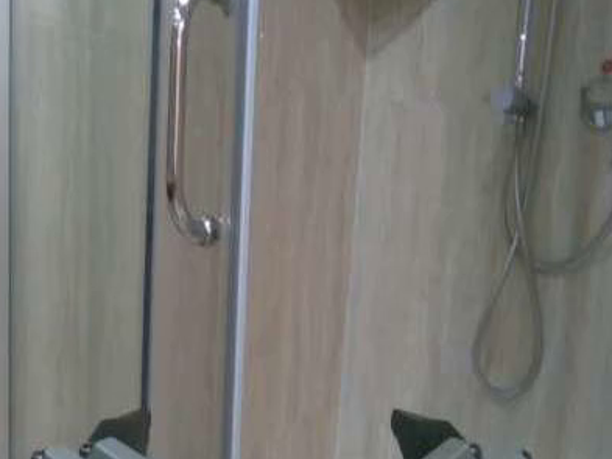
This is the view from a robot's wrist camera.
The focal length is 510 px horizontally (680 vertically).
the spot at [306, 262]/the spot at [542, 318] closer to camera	the spot at [542, 318]
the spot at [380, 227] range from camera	124.5 centimeters
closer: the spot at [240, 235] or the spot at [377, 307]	the spot at [240, 235]
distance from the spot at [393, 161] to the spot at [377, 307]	26.4 centimeters
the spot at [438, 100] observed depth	115.2 centimeters
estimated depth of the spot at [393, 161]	122.4 centimeters
